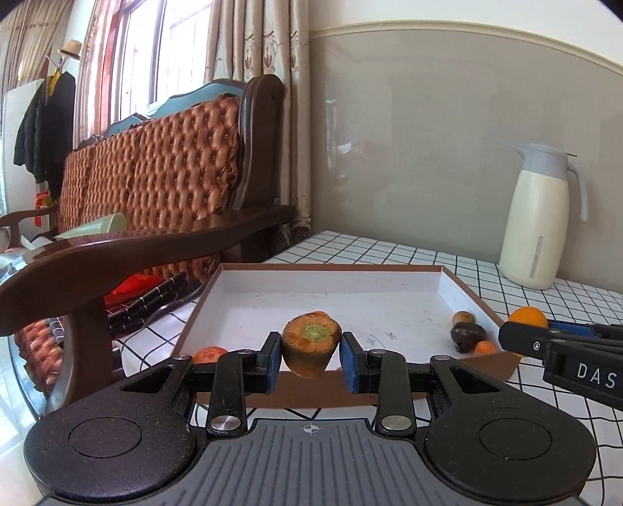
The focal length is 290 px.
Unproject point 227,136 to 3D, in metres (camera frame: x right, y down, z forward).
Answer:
(-0.193, -0.307, 0.603)

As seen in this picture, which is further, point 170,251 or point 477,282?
point 477,282

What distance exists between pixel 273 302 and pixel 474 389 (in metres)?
0.330

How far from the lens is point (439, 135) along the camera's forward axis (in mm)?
559

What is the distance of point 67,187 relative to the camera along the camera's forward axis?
3.813 feet

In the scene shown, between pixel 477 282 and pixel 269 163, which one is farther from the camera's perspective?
pixel 269 163

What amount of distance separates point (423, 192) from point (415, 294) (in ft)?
1.040

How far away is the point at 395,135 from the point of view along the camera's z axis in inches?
23.93

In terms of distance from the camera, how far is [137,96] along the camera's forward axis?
50.90 inches

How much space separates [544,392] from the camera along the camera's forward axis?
0.701 feet

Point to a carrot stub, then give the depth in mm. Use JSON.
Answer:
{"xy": [311, 344], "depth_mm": 133}

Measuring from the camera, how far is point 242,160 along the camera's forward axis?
614 mm

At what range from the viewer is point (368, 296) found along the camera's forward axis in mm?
408

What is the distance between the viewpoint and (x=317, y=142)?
2.310 feet

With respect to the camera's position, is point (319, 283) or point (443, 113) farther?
point (443, 113)

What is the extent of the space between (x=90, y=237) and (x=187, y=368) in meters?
0.369

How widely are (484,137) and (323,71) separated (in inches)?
16.94

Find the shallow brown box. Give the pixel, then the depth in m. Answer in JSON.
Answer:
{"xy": [415, 305], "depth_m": 0.387}

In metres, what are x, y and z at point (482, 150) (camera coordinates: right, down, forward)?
(0.375, -0.260, 0.522)
